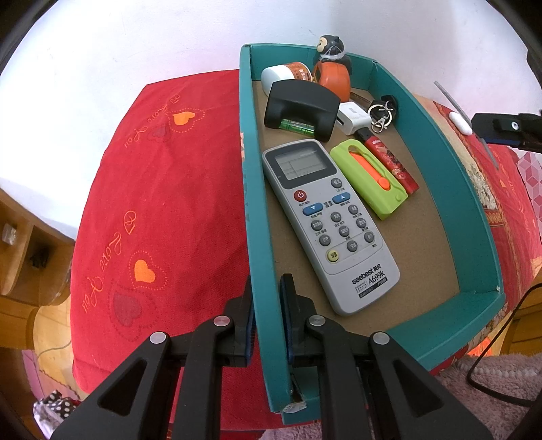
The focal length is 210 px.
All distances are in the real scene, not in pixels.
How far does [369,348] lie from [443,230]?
0.565 feet

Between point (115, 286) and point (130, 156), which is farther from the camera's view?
point (130, 156)

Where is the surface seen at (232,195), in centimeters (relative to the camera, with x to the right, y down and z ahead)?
(-3.3, -2.7, 18.3)

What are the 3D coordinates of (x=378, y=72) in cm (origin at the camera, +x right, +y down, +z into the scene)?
(14.8, -20.9, 19.5)

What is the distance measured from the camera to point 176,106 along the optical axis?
0.246 m

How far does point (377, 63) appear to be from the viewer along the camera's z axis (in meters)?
0.193

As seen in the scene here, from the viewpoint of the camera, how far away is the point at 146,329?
0.441 feet

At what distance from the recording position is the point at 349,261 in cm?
12.2

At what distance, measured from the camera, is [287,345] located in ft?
0.240

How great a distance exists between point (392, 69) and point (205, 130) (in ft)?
1.201

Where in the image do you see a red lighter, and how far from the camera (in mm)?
(393, 158), 168 mm

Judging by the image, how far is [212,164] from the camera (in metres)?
0.199

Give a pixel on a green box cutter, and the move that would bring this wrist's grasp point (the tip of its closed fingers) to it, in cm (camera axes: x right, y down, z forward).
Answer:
[369, 179], offset (8.0, -7.2, 1.9)

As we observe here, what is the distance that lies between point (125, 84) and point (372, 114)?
18.04 inches

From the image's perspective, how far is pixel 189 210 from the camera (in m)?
0.179

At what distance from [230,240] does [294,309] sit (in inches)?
3.83

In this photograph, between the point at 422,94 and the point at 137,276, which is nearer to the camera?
the point at 137,276

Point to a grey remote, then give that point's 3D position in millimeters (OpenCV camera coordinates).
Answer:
[325,223], at (36, -2, 132)

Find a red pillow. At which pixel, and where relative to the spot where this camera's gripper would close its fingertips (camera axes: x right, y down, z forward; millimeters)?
[162, 210], offset (-102, -50, 49)

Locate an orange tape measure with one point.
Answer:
(334, 79)

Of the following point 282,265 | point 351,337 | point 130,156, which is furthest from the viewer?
point 130,156

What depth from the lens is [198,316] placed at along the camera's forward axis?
140 millimetres

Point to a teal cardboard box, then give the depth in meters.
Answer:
[437,176], 0.158 meters
